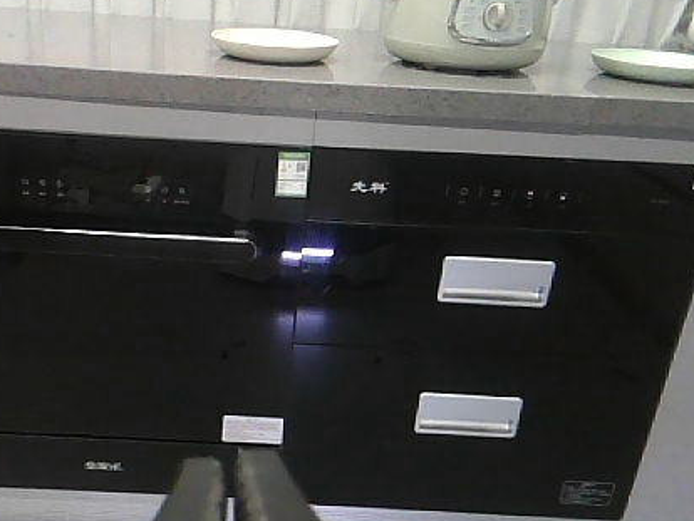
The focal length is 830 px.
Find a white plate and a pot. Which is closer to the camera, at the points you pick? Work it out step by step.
White plate: pixel (245, 42), depth ~ 131.2 cm
Pot: pixel (450, 19), depth ~ 116.9 cm
Comparison: 116.9 < 131.2
Closer: pot
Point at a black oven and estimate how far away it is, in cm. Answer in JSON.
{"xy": [446, 329], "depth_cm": 126.9}
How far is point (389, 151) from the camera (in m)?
1.15
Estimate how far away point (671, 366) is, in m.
1.29
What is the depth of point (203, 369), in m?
1.30
